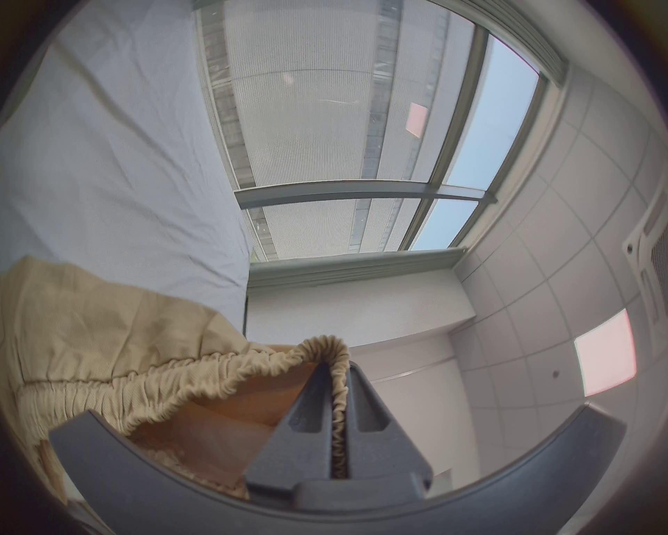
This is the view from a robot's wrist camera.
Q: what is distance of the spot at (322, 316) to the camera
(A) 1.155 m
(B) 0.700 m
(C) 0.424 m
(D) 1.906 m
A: (D) 1.906 m
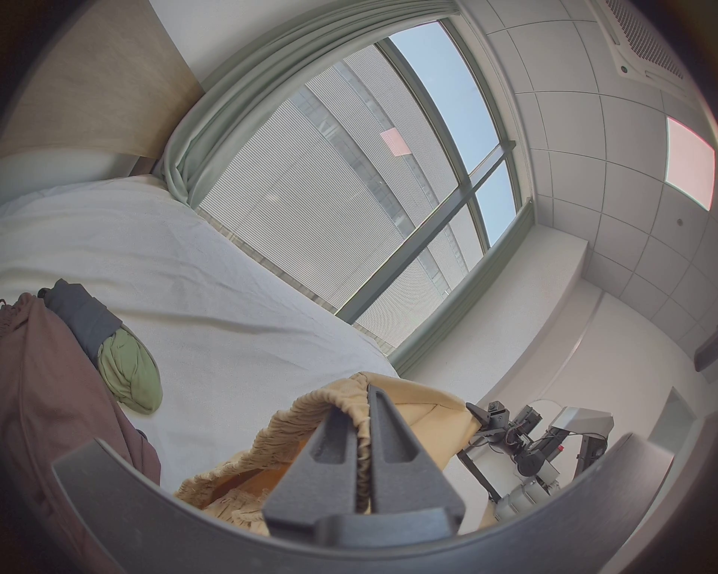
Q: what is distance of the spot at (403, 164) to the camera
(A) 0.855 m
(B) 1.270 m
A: (B) 1.270 m
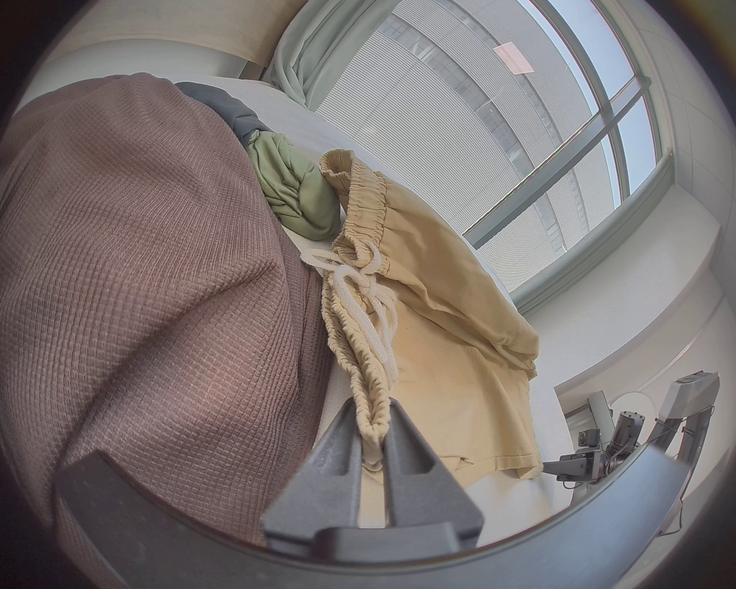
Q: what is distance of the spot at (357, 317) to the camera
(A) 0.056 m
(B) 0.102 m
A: (B) 0.102 m
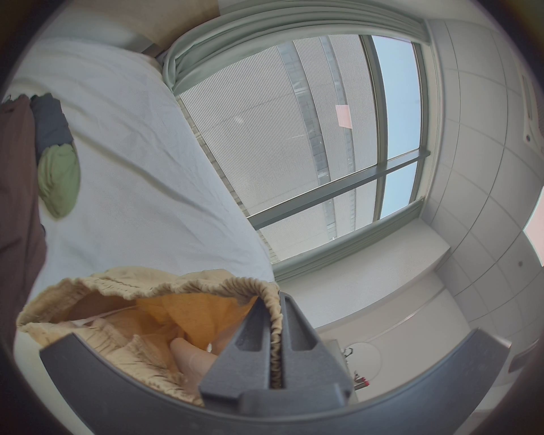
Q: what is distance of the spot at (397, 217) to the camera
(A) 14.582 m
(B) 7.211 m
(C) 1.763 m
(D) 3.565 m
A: (C) 1.763 m
